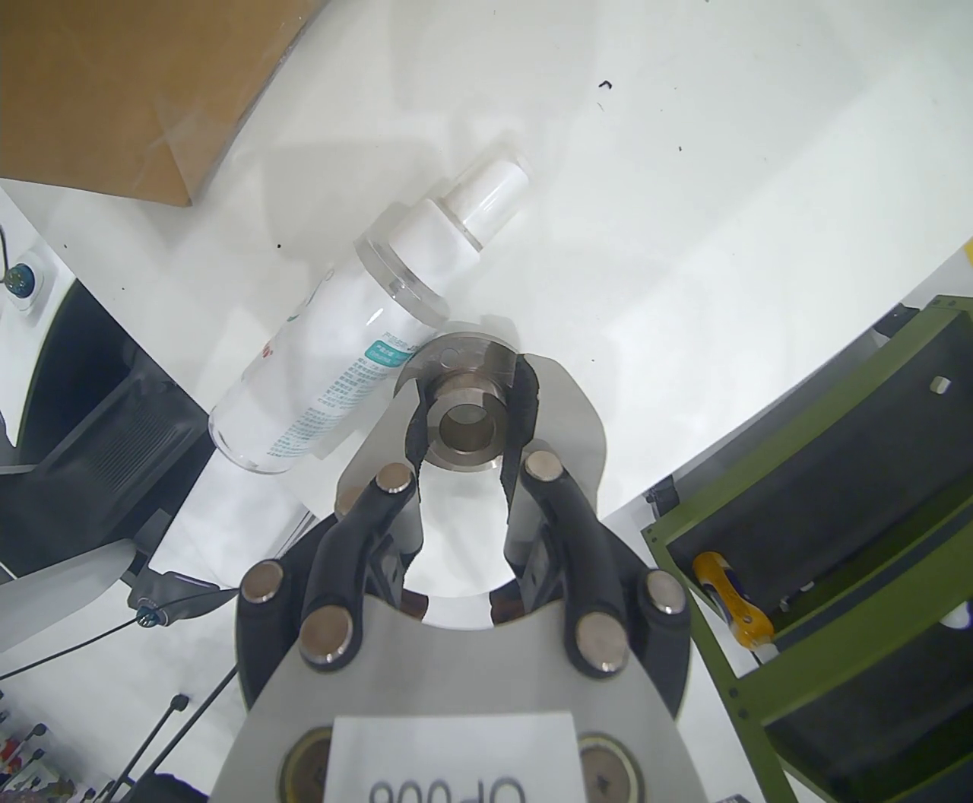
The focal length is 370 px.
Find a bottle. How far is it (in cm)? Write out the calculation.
Location: (376, 308)
Edge pixels: (333, 271), (418, 348)
Size in pixels = √((418 - 333)² + (348 - 271)²) = 115 px
Real size ≈ 3.8 cm
Depth = focal length × real size / size in pixels = 370 × 3.8 / 115 = 12.2 cm
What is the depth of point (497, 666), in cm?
5.5
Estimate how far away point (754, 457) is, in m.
0.643
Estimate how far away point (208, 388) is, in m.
0.170
